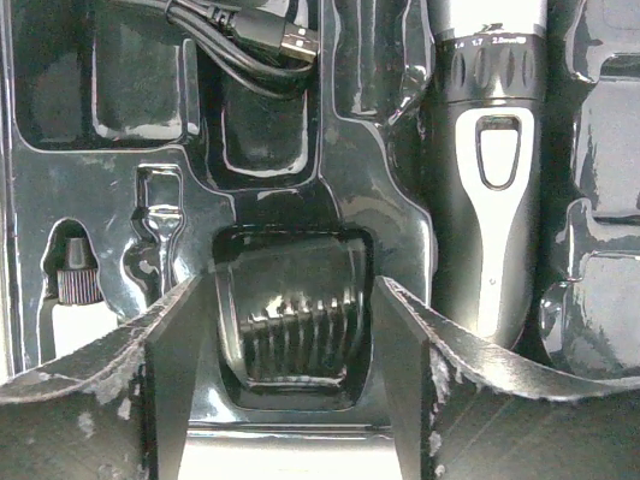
camera to the black tray @ (623, 176) distance pls
[A] 0.097 m
[B] 0.060 m
[C] 0.249 m
[D] 0.155 m
D
Camera-to-spot at pixel (28, 86) range?
[A] 0.072 m
[B] 0.034 m
[C] 0.314 m
[D] 0.150 m
D
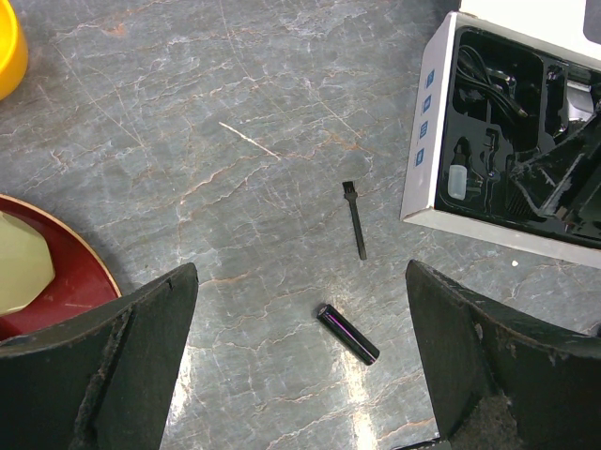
camera to the short black cylinder @ (347, 335) distance pls
[A] 0.659 m
[B] 0.172 m
[C] 0.337 m
[D] 0.088 m
C
Camera-to-thin black brush @ (355, 220) range?
[A] 1.047 m
[B] 0.366 m
[C] 0.619 m
B
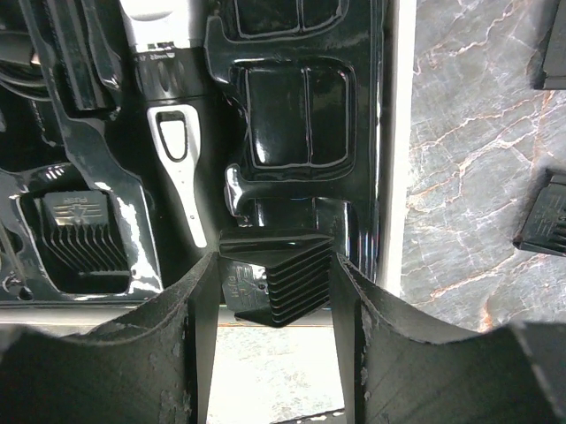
camera to the spot at pixel (271, 132) distance pls
[A] 0.526 m
[B] 0.089 m
[C] 0.161 m
[D] 0.291 m
C
Camera-to-black tray @ (354, 132) range?
[A] 0.081 m
[B] 0.151 m
B
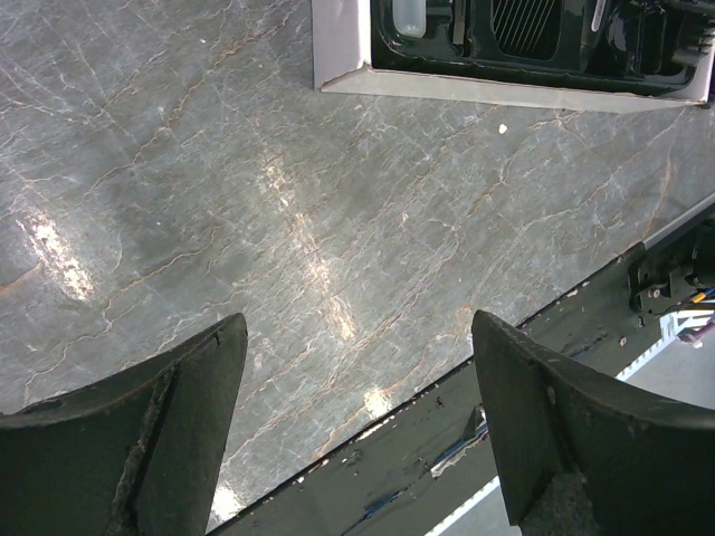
camera to the grey marbled counter @ (336, 223) distance pls
[A] 0.173 m
[B] 0.114 m
[C] 0.263 m
C
Camera-to-spot at pixel (457, 474) range?
[A] 0.494 m
[B] 0.345 m
[C] 0.242 m
[D] 0.169 m
B
